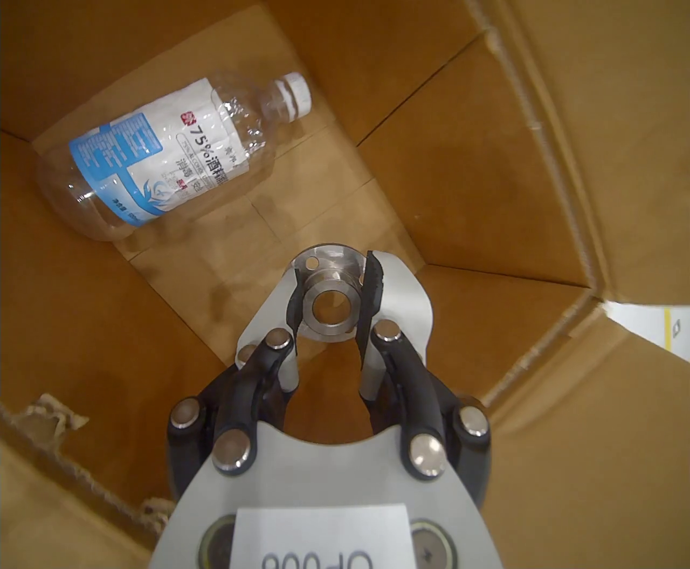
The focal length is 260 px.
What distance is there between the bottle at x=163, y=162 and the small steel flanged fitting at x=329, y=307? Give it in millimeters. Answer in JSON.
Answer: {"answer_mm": 135}
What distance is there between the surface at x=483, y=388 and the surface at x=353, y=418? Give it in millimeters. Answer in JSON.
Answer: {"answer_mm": 84}
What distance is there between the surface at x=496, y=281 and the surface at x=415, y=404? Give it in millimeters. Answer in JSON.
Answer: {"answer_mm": 166}
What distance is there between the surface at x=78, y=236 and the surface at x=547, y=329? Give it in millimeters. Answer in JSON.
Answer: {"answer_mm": 297}
